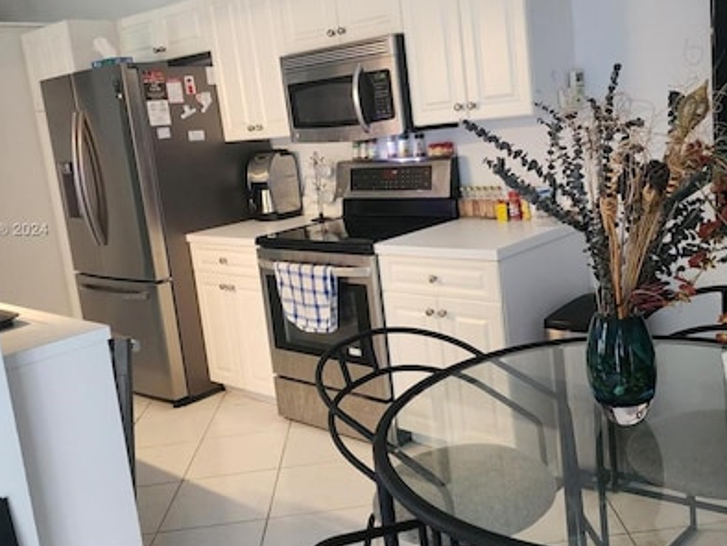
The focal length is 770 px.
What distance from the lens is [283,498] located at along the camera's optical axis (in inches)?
124

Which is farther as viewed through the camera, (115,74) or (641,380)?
(115,74)

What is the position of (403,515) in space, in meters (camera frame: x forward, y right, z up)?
(2.50, 0.13, -0.77)

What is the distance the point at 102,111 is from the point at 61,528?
8.20 ft

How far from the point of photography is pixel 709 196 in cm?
152

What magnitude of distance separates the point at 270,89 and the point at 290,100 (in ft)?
0.65

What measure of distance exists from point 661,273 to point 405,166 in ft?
7.70

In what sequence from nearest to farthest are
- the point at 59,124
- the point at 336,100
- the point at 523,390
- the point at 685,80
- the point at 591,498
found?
1. the point at 591,498
2. the point at 523,390
3. the point at 685,80
4. the point at 336,100
5. the point at 59,124

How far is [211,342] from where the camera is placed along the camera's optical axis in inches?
173

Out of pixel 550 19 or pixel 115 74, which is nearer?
pixel 550 19

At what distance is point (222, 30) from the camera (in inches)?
165

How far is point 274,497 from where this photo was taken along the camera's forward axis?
3.18 meters

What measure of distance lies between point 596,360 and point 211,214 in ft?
10.2

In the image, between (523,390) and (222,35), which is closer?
(523,390)

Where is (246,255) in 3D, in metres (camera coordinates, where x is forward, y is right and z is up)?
(3.96, -0.59, 0.09)

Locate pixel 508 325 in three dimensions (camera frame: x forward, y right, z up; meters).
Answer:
(2.99, 0.57, -0.20)

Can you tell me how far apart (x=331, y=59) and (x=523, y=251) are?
1.38 m

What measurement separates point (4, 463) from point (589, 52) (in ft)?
8.50

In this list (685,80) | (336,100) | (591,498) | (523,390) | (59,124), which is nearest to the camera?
(591,498)

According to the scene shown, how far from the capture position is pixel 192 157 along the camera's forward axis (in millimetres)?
4266

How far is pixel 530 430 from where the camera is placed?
69.6 inches

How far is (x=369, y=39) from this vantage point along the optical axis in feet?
11.3

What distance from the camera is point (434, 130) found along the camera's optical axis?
12.4 feet
